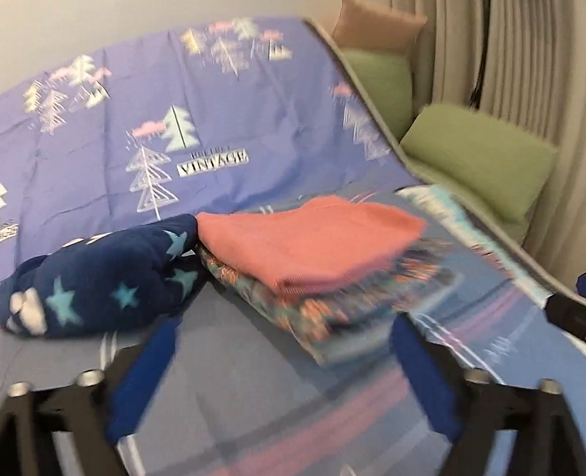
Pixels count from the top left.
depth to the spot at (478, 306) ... 0.31 metres.
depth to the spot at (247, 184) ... 0.63 metres.
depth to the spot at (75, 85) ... 0.65 metres.
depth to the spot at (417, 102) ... 1.17 metres.
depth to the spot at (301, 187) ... 0.68 metres.
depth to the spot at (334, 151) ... 0.76 metres.
